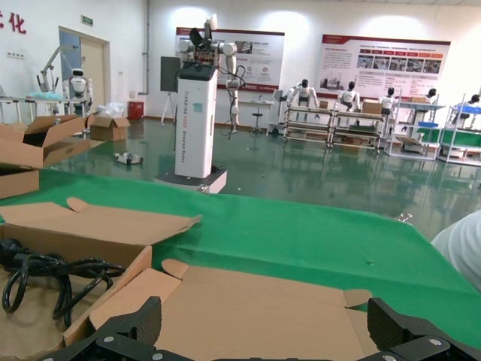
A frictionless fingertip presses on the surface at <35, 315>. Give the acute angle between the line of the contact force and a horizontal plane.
88 degrees
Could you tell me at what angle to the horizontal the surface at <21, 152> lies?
84 degrees
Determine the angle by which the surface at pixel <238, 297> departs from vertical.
82 degrees
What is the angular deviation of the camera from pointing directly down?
74 degrees
